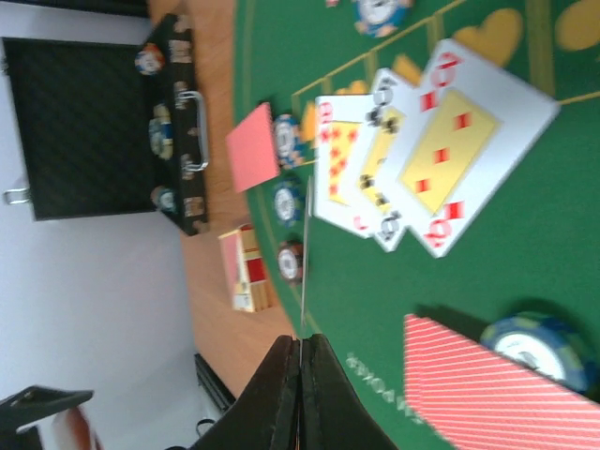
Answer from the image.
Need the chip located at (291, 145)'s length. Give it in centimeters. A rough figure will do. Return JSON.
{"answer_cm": 4}
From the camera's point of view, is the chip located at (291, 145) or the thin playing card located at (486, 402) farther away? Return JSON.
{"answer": "chip"}
